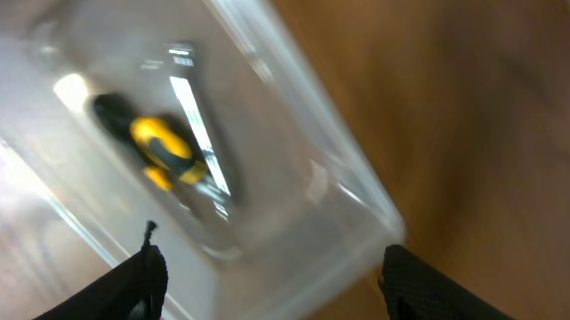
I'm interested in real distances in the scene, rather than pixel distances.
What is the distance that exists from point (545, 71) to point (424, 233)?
8.59 inches

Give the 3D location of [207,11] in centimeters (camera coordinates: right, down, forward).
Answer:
(-7.0, -13.3, 28.4)

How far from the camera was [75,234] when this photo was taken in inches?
12.10

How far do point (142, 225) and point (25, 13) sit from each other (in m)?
0.211

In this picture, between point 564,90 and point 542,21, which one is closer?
point 542,21

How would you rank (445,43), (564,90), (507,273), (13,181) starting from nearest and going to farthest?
(13,181) < (445,43) < (564,90) < (507,273)

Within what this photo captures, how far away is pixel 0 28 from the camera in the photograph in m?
0.258

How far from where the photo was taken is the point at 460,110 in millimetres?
350

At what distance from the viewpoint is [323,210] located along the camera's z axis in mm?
348

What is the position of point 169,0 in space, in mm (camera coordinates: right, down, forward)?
(-102, -140, 277)

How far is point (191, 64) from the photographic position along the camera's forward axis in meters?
0.291

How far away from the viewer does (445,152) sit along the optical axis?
0.359m

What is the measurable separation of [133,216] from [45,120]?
118 mm

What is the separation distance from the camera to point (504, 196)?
0.385 meters

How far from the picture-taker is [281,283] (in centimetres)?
35.9

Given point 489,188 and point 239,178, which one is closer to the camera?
point 239,178

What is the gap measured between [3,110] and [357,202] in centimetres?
34.7

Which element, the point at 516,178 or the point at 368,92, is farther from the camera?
the point at 516,178

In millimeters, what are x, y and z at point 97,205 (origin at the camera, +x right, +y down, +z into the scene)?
(-181, 44, 305)

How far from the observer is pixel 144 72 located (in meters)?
0.286

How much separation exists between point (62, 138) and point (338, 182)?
269 mm

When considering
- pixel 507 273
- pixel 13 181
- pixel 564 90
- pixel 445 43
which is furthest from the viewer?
pixel 507 273

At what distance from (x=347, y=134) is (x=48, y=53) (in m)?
0.284
